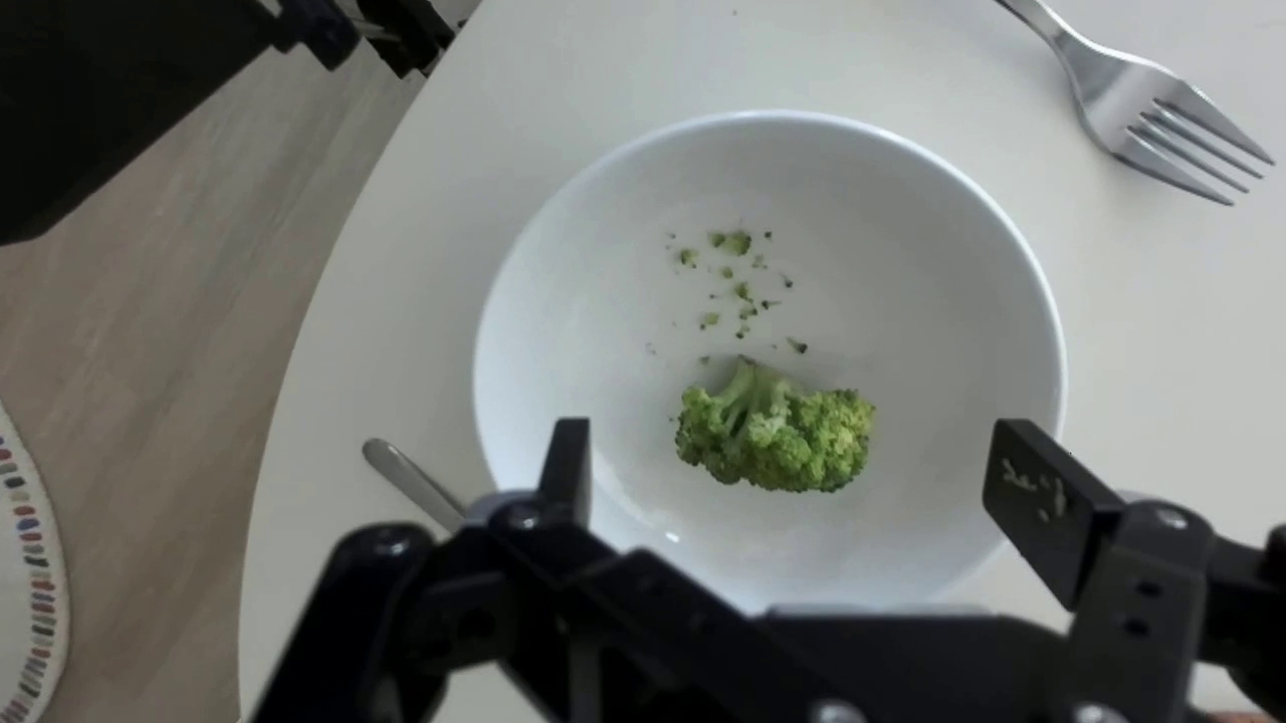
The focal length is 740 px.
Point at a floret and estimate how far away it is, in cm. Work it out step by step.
Position in the image: (773, 426)
Edge pixels: (681, 405), (867, 460)
Size in the image = √((867 − 681)² + (460 − 405)²) = 194 px
Actual size ≈ 7.0 cm
Distance from the camera = focal length × actual size / size in the image = 740 × 7.0 / 194 = 26.7 cm
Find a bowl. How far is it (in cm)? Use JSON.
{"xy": [934, 261], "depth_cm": 23.6}
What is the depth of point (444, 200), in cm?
28.0
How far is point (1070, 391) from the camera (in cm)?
27.4
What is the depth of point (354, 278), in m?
0.29
